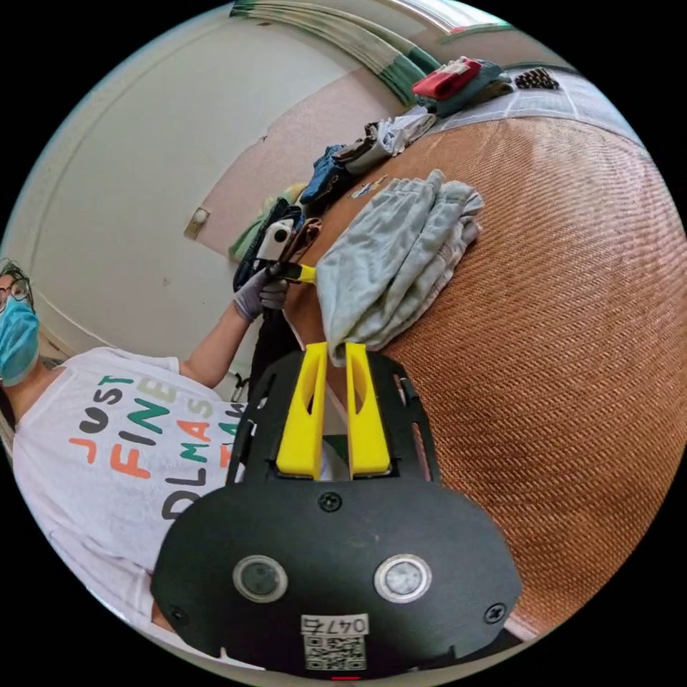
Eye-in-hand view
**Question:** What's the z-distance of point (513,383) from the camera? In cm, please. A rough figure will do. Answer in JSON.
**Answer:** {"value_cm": 14}

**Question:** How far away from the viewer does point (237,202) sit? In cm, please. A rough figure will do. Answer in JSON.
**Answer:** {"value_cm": 112}

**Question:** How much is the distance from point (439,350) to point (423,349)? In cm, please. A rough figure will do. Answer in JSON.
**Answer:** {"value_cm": 2}

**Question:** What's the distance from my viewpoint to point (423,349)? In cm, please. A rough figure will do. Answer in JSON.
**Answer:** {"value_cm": 22}

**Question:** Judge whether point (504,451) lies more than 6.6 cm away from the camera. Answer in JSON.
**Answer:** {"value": true}

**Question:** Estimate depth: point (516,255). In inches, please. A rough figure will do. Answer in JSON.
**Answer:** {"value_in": 6}

